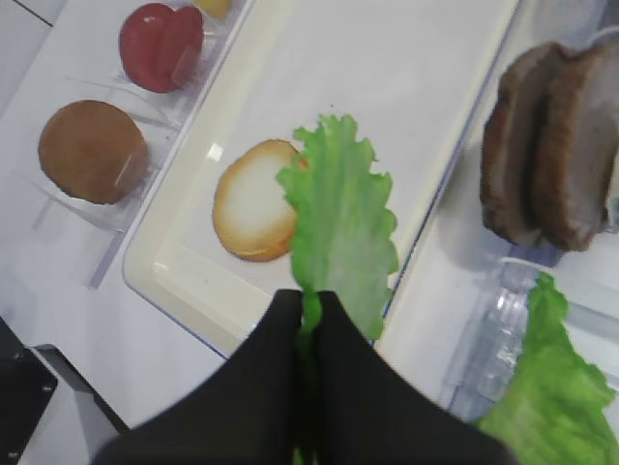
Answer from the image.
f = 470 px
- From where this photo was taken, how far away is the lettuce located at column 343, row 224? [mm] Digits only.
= 139
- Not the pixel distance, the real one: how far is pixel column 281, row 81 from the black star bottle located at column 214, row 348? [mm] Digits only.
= not in frame
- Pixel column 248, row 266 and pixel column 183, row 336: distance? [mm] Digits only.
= 80
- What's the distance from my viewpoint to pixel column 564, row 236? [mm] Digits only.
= 199
